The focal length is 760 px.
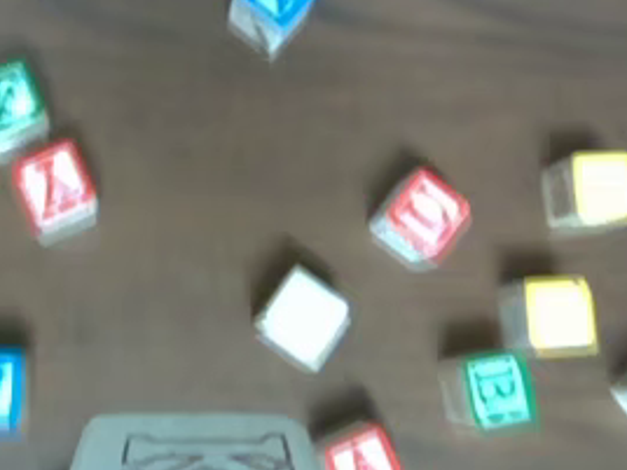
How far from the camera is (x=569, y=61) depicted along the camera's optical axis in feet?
1.417

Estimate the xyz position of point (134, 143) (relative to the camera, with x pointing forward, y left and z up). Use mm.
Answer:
(375, 90, 46)

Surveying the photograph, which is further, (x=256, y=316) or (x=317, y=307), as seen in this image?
(x=256, y=316)

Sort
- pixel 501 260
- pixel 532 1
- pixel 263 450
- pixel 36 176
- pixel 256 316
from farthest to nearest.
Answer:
1. pixel 532 1
2. pixel 501 260
3. pixel 256 316
4. pixel 36 176
5. pixel 263 450

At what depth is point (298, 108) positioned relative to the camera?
0.396 metres

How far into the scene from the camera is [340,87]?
402 millimetres

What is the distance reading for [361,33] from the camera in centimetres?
41.0

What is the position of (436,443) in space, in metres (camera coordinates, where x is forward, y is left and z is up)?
(0.383, -0.058, -0.103)

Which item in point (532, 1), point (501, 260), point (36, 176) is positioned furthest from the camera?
point (532, 1)

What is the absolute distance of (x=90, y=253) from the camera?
1.184 feet

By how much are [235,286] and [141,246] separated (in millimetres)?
50

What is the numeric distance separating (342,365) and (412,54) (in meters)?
0.165

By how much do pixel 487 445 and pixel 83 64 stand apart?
0.277 meters

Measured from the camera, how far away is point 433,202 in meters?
0.369

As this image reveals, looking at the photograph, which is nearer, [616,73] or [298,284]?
[298,284]

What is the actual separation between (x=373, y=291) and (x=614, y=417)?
5.37 inches

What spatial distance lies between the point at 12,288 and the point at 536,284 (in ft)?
0.813

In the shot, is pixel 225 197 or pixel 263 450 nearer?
pixel 263 450

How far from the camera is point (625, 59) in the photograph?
439 millimetres

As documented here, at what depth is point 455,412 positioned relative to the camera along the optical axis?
1.237 ft

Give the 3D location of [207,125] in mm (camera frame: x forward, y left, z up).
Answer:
(384, 55, 55)

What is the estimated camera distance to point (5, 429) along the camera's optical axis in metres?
0.338

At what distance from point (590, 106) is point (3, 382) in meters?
0.328
